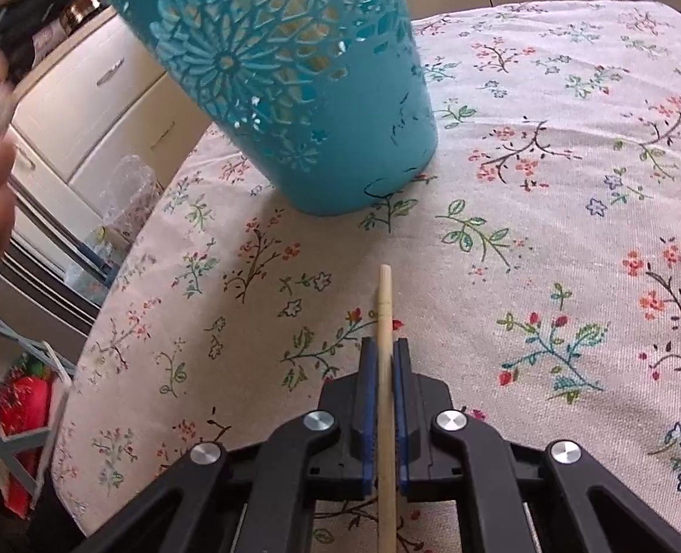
At what distance from the camera does the cloth near (593, 197) appear?
(A) 12.4 cm (B) 25.4 cm (C) 51.7 cm (D) 6.1 cm

(A)

Between the spot at (665, 360) and the spot at (612, 113), which is further from where the shot was taken?
(A) the spot at (665, 360) (B) the spot at (612, 113)

(B)

I want to know how far the single wooden chopstick near (384, 315) is from the camera.
(A) 13.3 cm (B) 3.3 cm (C) 5.3 cm (D) 8.4 cm

(A)

what is distance of the spot at (423, 155) to the camera
(A) 34.1 cm (B) 17.4 cm

(B)

What depth does the camera see the spot at (447, 43) at?
(A) 82.1 cm (B) 45.2 cm (C) 24.9 cm (D) 149.1 cm

(C)

Give me the range from the camera to the spot at (424, 464).
(A) 6.8 cm (B) 11.1 cm (C) 4.1 cm

(A)

The spot at (381, 298) and the spot at (480, 513): which one is nearer to the camera?
(A) the spot at (381, 298) (B) the spot at (480, 513)

(B)

